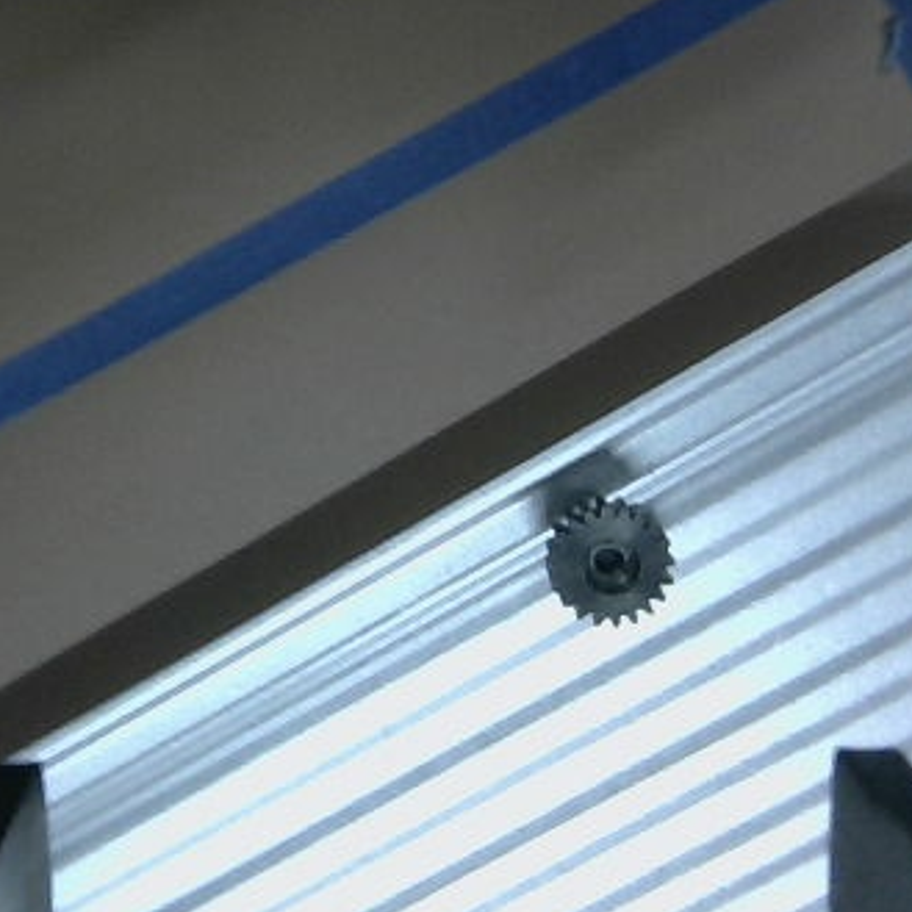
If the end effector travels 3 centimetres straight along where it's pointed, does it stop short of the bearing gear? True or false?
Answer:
true
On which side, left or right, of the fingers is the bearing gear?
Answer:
right
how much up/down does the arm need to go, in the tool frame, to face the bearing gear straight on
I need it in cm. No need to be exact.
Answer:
up by 1 centimetre
